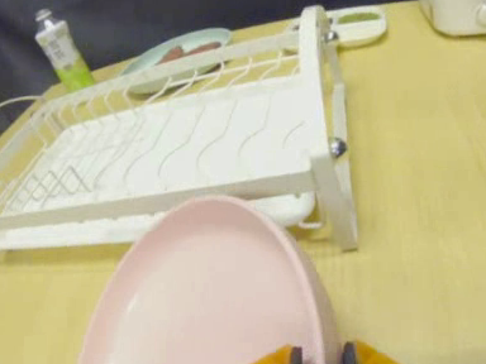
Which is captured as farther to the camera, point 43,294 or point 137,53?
point 137,53

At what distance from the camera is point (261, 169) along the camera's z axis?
0.347 meters

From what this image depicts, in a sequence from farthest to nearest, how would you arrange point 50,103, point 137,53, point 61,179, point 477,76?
point 137,53 → point 50,103 → point 61,179 → point 477,76

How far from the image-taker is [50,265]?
0.358 m

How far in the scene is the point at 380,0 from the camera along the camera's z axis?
71.0 cm

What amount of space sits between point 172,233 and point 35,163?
0.395m

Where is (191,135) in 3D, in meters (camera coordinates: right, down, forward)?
(-0.056, -0.056, 0.434)

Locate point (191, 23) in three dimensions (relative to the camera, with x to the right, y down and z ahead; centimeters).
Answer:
(-12.5, -38.9, 81.6)

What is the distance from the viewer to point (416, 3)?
67.5cm

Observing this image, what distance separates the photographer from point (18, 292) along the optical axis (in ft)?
1.129

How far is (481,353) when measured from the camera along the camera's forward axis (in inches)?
6.68

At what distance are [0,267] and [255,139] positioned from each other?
0.324m

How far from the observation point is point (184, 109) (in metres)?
0.496

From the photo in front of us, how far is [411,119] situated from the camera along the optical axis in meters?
0.357

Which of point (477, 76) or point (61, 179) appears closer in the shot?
point (477, 76)

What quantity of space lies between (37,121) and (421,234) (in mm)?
499

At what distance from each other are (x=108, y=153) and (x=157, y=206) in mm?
245
